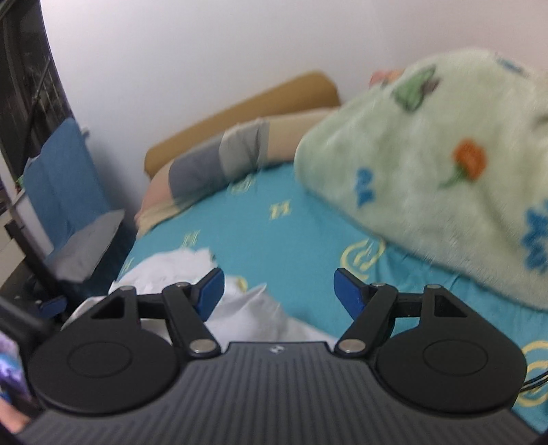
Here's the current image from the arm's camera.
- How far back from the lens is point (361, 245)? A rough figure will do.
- 33 cm
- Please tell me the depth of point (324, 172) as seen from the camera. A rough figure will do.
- 39 cm
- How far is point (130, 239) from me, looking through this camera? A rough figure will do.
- 99 cm
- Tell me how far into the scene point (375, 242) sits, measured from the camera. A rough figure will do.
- 32 cm
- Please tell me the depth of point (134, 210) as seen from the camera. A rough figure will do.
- 119 cm
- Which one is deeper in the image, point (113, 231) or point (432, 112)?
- Point (113, 231)
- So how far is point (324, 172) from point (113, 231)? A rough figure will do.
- 85 cm
